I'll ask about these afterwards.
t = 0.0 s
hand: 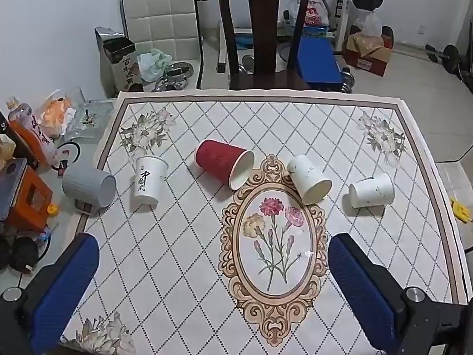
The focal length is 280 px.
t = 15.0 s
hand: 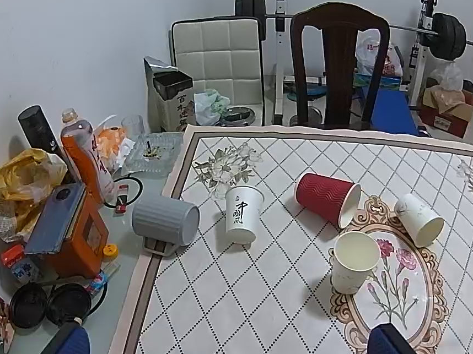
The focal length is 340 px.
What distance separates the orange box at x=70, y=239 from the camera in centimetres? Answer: 51.7
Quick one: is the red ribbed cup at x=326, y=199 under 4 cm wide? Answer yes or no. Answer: no
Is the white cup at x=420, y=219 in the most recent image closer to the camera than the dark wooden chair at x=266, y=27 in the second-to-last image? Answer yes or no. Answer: yes
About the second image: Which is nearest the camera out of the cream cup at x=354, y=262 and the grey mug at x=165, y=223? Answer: cream cup
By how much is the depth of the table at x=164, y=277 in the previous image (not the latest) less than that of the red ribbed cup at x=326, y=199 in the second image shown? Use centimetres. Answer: 10.2
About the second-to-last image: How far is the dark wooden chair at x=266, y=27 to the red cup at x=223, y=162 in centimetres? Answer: 95.4
